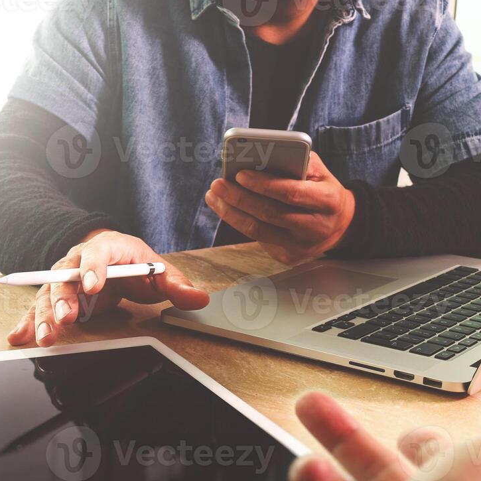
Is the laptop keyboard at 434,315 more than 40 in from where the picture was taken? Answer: No.
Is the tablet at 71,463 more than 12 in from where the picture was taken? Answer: Yes.
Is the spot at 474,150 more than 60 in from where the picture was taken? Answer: No.
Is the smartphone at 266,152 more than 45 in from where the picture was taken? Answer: No.
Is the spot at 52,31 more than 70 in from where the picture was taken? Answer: No.
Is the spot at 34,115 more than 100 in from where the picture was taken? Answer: No.
